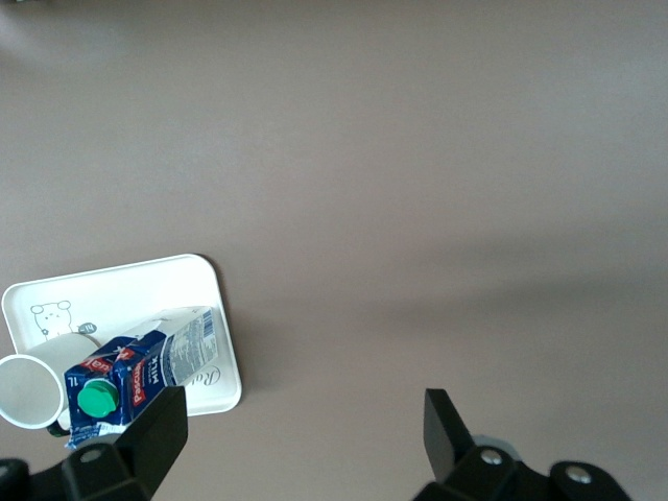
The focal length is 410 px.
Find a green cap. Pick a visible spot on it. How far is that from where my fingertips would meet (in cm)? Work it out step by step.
Where the fingertips would meet: at (310, 399), depth ≈ 16.4 cm
Green cap: at (98, 397), depth ≈ 34.5 cm
Forward = object depth - fingertip depth = 34.5 - 16.4 = 18.1 cm
Right of the fingertips ≈ -19.4 cm
Down from the fingertips ≈ 6.5 cm
Total distance = √(forward² + right² + down²) = √(18.1² + (-19.4)² + 6.5²) = 27.3 cm
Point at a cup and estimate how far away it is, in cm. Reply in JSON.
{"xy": [33, 397], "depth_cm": 52.2}
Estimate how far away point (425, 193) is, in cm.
48.7
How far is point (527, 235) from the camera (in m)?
0.48
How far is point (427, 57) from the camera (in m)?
0.46
